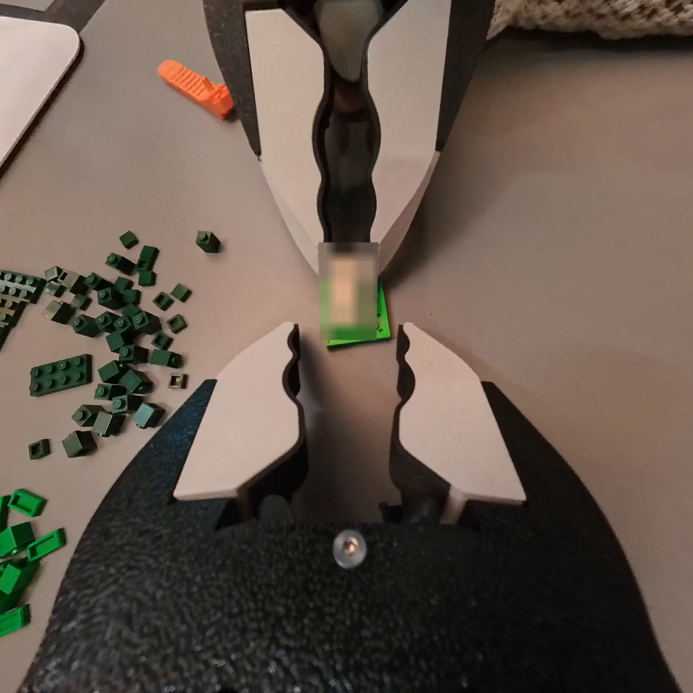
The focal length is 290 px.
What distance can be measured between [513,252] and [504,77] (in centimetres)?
11.9

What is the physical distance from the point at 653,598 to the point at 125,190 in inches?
13.14

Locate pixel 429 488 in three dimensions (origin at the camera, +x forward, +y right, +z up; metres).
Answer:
(0.067, 0.019, -0.033)

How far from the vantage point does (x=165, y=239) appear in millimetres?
175

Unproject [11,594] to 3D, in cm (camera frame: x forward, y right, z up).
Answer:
(12.9, -14.9, -11.0)

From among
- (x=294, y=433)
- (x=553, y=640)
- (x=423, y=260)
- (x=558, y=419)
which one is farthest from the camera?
(x=423, y=260)

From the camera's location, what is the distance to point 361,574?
0.047 meters

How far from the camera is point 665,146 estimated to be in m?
0.156

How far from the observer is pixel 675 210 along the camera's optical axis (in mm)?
147

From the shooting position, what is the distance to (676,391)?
127 mm

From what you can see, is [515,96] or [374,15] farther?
[515,96]

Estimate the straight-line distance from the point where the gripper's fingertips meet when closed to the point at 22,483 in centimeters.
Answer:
18.1

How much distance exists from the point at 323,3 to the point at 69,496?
23.9 cm

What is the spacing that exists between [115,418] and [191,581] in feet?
0.438

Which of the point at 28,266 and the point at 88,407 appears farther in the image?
the point at 28,266

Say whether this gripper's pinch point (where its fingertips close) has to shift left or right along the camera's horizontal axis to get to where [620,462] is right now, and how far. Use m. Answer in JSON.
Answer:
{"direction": "right", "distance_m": 0.116}

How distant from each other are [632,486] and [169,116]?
1.088 ft

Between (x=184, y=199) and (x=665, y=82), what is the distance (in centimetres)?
28.7

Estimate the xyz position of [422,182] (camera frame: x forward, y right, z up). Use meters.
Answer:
(0.114, 0.030, 0.064)

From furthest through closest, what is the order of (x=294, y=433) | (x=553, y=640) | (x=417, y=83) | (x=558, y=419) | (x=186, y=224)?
1. (x=186, y=224)
2. (x=558, y=419)
3. (x=417, y=83)
4. (x=294, y=433)
5. (x=553, y=640)

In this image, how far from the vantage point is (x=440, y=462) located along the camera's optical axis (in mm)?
68

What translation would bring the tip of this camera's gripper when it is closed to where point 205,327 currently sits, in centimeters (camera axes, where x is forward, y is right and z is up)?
(1.4, -7.7, 0.1)

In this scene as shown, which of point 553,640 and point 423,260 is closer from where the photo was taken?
point 553,640

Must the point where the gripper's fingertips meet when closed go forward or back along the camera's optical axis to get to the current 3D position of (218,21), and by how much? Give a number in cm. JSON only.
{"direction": "back", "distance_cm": 4.6}

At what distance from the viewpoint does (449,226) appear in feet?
0.518

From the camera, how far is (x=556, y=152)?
0.531 ft

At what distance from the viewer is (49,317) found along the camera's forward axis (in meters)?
0.159
